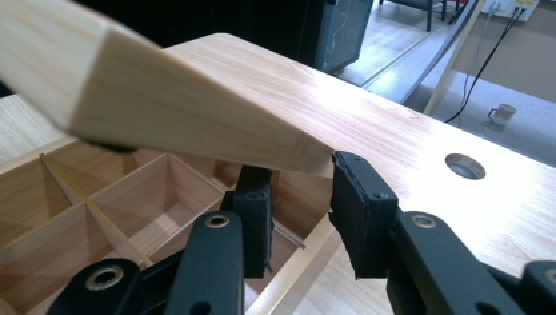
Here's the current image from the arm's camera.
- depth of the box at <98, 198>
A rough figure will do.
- The depth of the box at <98, 198> is 21 centimetres.
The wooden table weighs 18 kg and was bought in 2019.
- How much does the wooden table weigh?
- The wooden table weighs 18 kg.
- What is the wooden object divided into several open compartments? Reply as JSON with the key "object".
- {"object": "box"}
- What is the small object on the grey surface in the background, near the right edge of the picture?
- It is a mug.
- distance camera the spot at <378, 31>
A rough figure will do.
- The distance from the camera to the spot at <378, 31> is 269 centimetres.
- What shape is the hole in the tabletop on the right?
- Round
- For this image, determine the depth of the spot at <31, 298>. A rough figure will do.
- In camera coordinates, the spot at <31, 298> has a depth of 21 centimetres.
